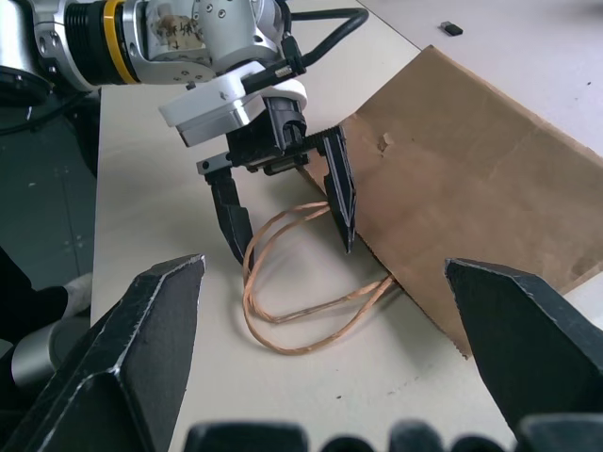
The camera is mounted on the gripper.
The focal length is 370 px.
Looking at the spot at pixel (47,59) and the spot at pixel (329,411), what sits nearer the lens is the spot at pixel (329,411).
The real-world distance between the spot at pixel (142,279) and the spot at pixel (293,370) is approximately 0.164 m.
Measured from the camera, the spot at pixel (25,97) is 0.251 m away.
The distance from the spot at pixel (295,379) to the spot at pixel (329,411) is 0.026 m.
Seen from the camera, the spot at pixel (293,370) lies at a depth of 0.219 m.
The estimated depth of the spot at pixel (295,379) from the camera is 0.215 m.
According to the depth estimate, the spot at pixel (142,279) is 0.076 m from the camera.
